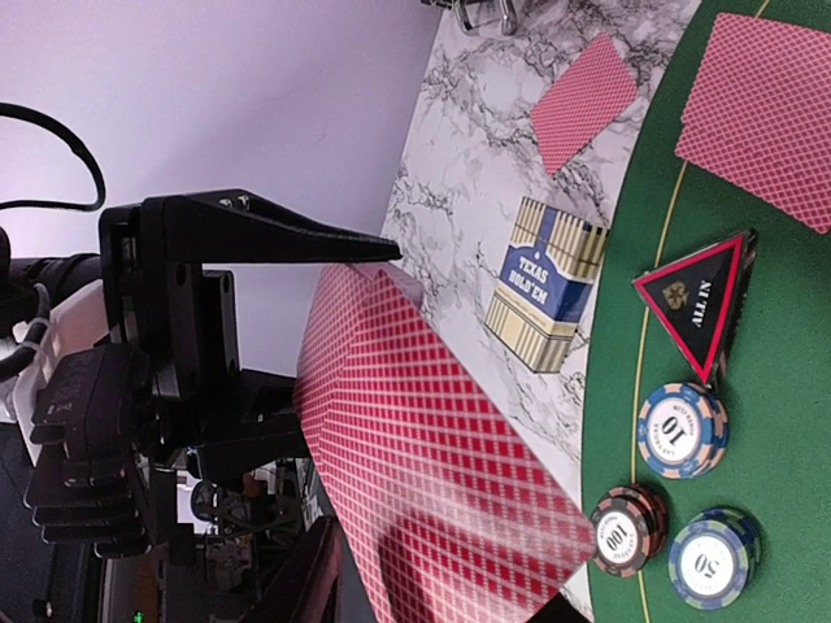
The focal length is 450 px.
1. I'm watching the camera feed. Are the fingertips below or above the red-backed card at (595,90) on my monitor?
Below.
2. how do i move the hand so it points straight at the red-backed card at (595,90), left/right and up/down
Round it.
Right by 12 cm, then up by 10 cm.
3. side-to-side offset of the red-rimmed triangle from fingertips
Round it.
Right by 12 cm.
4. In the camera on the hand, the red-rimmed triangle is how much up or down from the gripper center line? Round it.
Up by 2 cm.
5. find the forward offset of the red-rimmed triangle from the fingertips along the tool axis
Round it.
About 9 cm.
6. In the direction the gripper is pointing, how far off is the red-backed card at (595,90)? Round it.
About 21 cm.
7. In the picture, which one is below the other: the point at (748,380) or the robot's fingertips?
The robot's fingertips.
